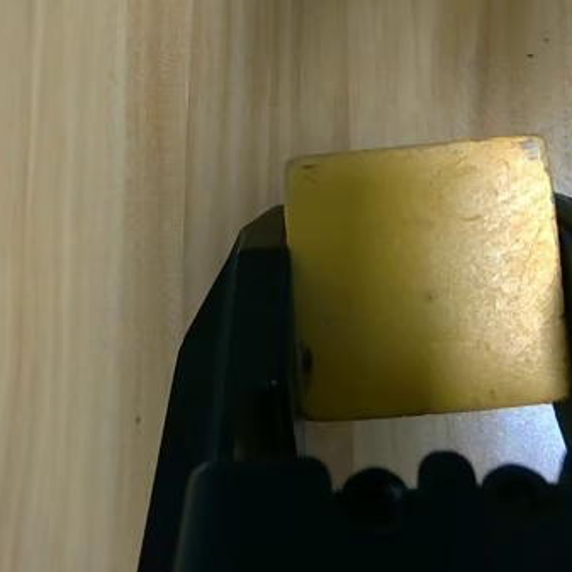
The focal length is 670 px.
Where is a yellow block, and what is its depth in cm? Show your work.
Location: (428, 275)
Endpoints: (414, 149), (437, 411)
Span in pixels = √((437 − 414)² + (411 − 149)²) = 263 px
Actual span ≈ 3.9 cm
Distance from the camera = focal length × actual span / span in pixels = 670 × 3.9 / 263 = 9.9 cm
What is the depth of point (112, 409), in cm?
22.5
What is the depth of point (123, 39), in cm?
24.7
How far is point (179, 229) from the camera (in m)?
0.23
